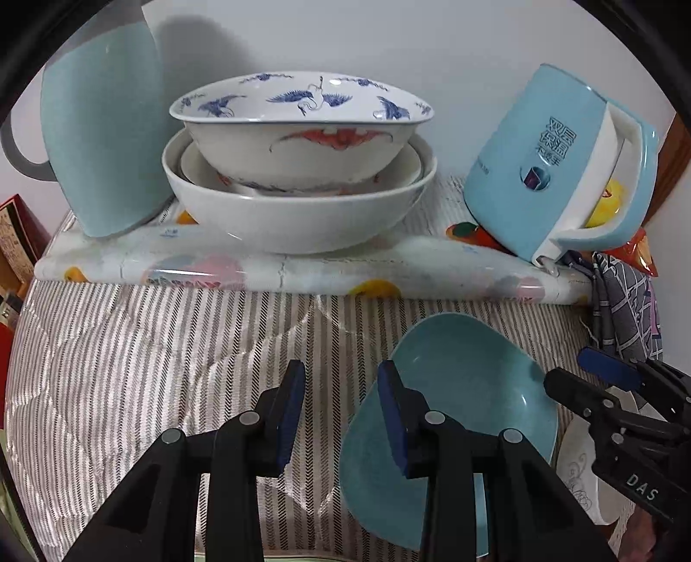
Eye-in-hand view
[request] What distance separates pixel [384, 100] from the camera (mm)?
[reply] 179 millimeters
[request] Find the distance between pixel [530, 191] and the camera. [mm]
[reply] 177 millimeters
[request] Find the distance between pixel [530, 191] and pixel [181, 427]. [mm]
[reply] 319 millimeters
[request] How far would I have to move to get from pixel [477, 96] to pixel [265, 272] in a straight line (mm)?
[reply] 302 millimeters
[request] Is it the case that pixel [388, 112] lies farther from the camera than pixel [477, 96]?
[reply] no
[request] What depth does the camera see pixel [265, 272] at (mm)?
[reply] 160 millimeters
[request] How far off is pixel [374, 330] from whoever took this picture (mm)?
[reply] 175 millimeters
